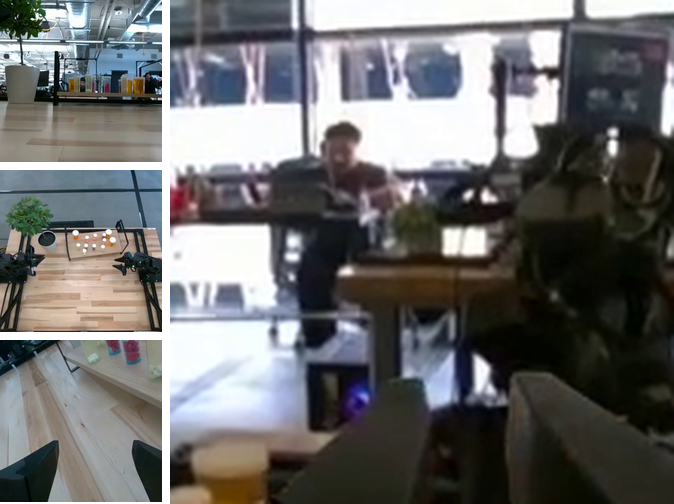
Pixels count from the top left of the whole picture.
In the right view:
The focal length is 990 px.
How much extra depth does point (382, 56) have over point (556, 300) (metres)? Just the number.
4.0
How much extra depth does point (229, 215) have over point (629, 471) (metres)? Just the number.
4.0
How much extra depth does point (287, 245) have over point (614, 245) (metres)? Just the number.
3.6
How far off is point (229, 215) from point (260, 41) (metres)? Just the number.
1.0
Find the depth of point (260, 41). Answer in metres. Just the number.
4.7
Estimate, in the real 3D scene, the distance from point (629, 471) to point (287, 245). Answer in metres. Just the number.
4.2
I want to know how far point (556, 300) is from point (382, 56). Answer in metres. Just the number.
4.1
